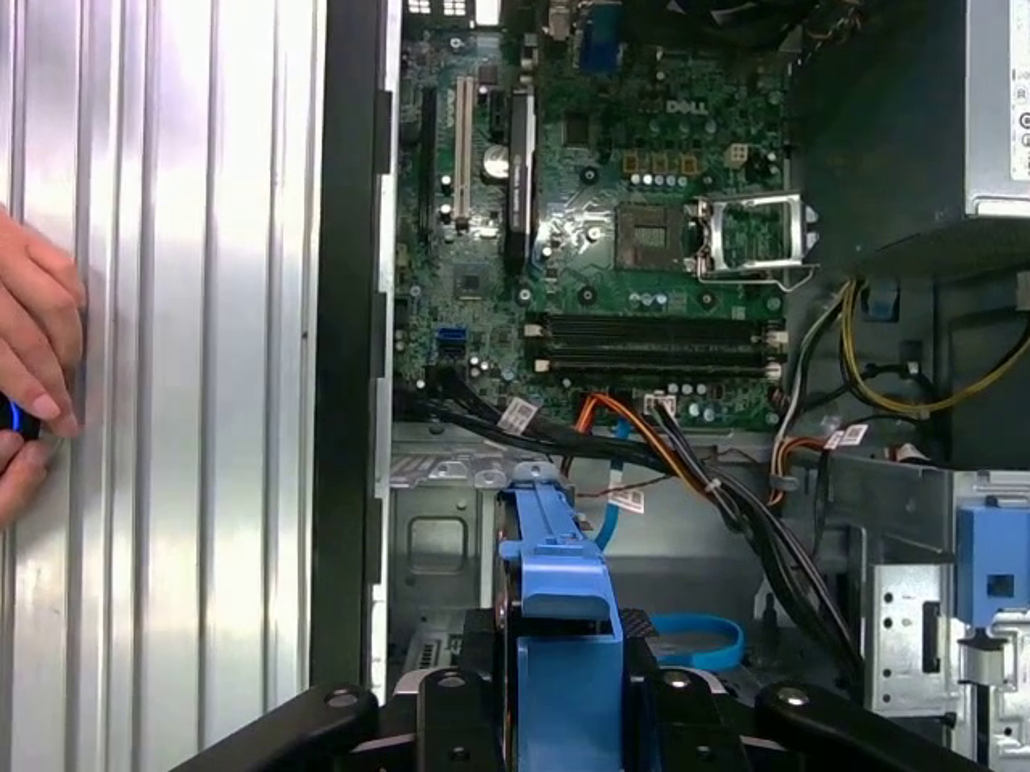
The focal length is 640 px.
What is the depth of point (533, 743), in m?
0.12
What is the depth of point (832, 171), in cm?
36.2
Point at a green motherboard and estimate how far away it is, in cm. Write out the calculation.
Location: (652, 129)
Endpoints: (583, 393), (598, 64)
Size in pixels = sqrt((598 - 583)**2 + (393 - 64)**2) = 329 px
Physical size ~ 20.6 cm
Distance = focal length * physical size / size in pixels = 640 * 20.6 / 329 = 40.1 cm
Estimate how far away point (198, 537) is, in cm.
39.8
